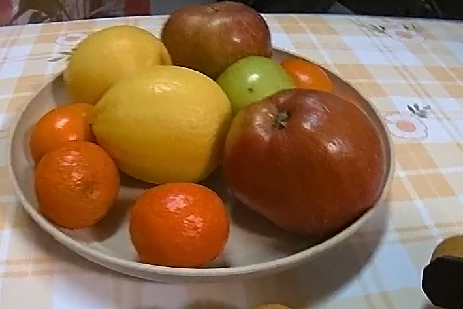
Would you mind estimating how wide the large red apple located at (305, 158) is, in centimetres? 6.8
Which is nearer to the camera, would you say: the large red apple located at (305, 158) or the green apple located at (254, 78)? large red apple
How much is the distance from the green apple located at (254, 78) to the round beige ceramic plate located at (258, 247), in centimetres? 8.4
